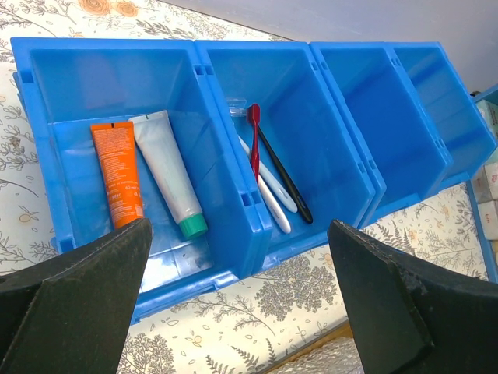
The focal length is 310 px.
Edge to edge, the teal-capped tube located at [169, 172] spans 1.4 inches.
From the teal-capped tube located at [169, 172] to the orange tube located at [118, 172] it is 2.1 inches.
